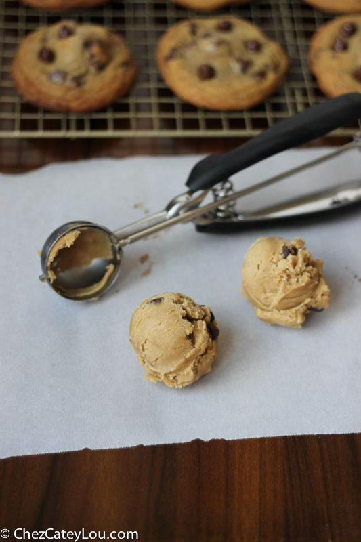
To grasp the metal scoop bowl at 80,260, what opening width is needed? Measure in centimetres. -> 3.9 cm
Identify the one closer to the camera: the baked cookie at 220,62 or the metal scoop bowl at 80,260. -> The metal scoop bowl
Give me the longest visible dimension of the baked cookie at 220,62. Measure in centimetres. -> 7.8 cm
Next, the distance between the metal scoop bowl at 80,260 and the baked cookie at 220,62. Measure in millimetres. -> 159 mm
